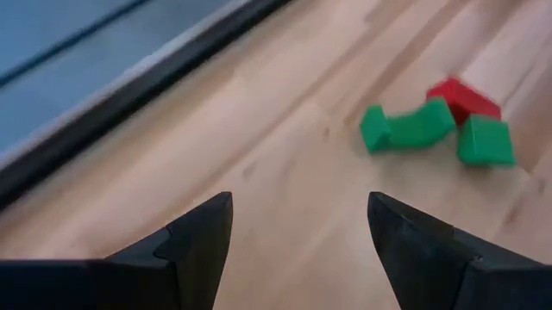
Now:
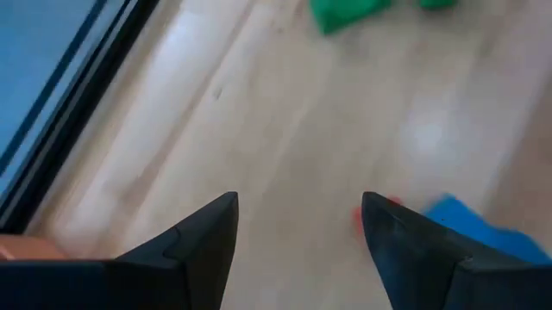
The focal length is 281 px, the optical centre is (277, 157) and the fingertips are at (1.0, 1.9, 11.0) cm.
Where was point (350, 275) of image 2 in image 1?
out of view
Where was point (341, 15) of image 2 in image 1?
[391, 140]
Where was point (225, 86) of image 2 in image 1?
[257, 168]
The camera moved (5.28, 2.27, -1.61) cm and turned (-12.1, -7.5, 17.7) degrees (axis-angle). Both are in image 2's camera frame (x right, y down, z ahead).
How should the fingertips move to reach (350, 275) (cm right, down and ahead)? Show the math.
In image 1: out of view, so can't triangulate
Depth ≈ 18.9 cm
Right of the camera = (x - centre x) * depth / focal length = (350 - 277) * 18.9 / 281 = 4.9 cm
Down from the camera = (y - centre y) * depth / focal length = (275 - 157) * 18.9 / 281 = 7.9 cm
From the fingertips = (right, down, depth) - fingertips = (4.9, 7.9, 18.9) - (1.0, 1.9, 11.0) = (3.9, 6.0, 7.9) cm
If I closed now, would that point be between the fingertips? no
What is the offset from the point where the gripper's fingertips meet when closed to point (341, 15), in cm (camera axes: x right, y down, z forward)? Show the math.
In image 1: (391, 140)
Lens distortion: small
Corrected for the turn = (391, 140) rotated by (12.1, 7.5, -17.7) degrees = (421, 32)
Disparity in x = 421 - 341 = 80 px
Pixels from centre = 421 - 277 = 144 px
Depth = (focal length * move right - pixels from centre * move ahead) / disparity = (281 * 5.28 - 144 * (-1.61)) / 80 = (1483.68 - (-231.84)) / 80 = 1715.52 / 80 = 21.4 cm
Right of the camera = (x - centre x) * depth / focal length = (341 - 277) * 21.4 / 281 = 4.9 cm
Down from the camera = (y - centre y) * depth / focal length = (15 - 157) * 21.4 / 281 = -10.8 cm
From the fingertips = (right, down, depth) - fingertips = (4.9, -10.8, 21.4) - (1.0, 1.9, 11.0) = (3.9, -12.7, 10.4) cm
If I closed now, would that point be between the fingertips? no
